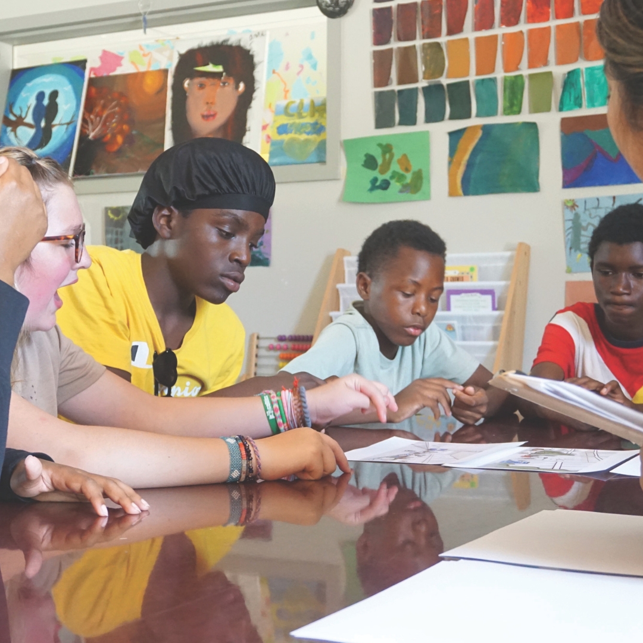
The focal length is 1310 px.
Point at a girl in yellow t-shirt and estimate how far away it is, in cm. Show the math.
Position in the image: (175, 274)
Edges: (130, 381), (233, 143)
Apparent size = √((233 - 130)² + (381 - 143)²) = 259 px
Actual size ≈ 48.9 cm
Distance from the camera = focal length · actual size / apparent size = 1310 · 48.9 / 259 = 247.3 cm
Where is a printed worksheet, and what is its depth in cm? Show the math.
Position in the image: (429, 451)
Edges: (347, 453), (521, 444)
Apparent size = √((521 - 347)² + (453 - 444)²) = 174 px
Actual size ≈ 23.5 cm
Distance from the camera = focal length · actual size / apparent size = 1310 · 23.5 / 174 = 176.9 cm
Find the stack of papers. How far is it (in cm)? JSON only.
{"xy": [548, 586], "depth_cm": 99.8}
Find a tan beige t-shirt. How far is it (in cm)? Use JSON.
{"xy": [30, 377], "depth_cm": 168.5}
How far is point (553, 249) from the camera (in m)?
3.334
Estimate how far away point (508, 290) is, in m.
3.284
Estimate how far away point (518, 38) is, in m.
3.386
